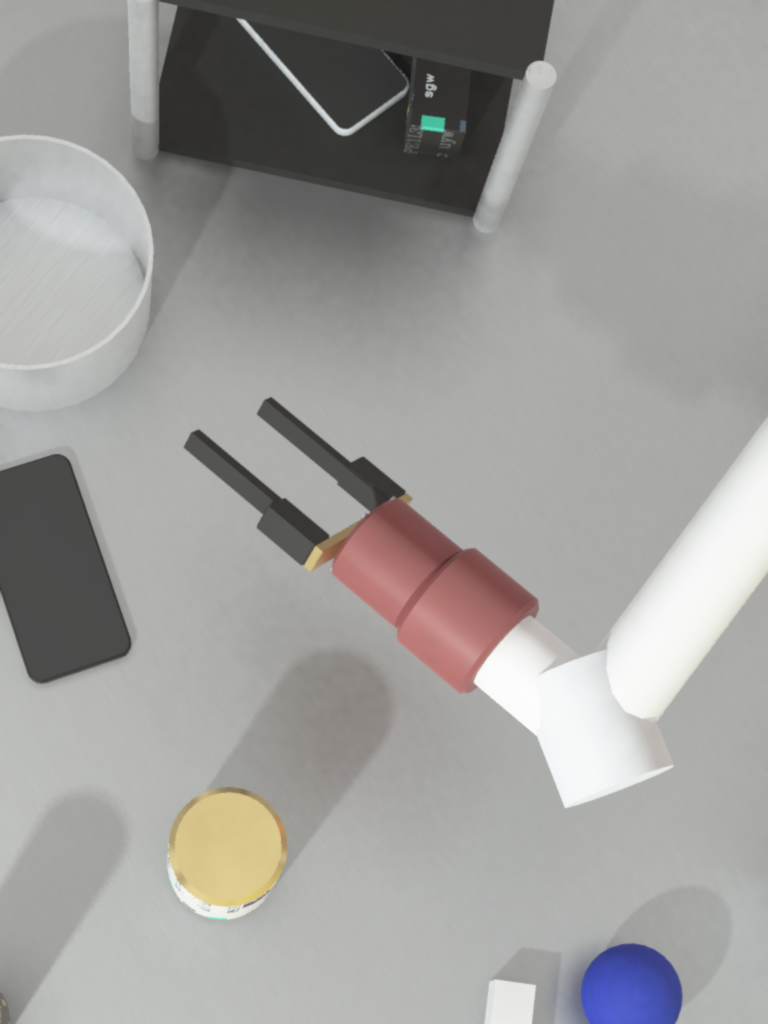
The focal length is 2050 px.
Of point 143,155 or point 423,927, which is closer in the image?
point 423,927

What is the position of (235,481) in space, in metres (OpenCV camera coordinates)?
(-0.087, -0.018, 1.202)

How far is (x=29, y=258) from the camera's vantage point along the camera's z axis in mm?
1473

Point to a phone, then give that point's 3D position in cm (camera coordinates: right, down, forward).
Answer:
[55, 574], at (-22.6, 4.3, 140.8)

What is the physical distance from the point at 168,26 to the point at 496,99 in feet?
0.827

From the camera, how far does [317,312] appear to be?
1.489 meters

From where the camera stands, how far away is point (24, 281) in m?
1.468

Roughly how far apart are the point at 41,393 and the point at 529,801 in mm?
437

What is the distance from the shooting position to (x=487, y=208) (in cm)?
148.2

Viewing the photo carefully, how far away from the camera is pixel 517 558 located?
1455 mm

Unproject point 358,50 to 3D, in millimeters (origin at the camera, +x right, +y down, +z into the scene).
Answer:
(-19, -344, 1527)

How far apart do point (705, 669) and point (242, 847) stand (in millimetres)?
373

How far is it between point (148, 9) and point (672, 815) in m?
0.643

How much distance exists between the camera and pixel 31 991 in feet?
4.399

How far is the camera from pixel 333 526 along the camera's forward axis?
56.97 inches

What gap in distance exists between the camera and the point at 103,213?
4.844 ft

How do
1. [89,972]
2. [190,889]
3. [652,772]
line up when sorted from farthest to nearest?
1. [89,972]
2. [190,889]
3. [652,772]

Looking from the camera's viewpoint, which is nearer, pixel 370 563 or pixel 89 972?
pixel 370 563
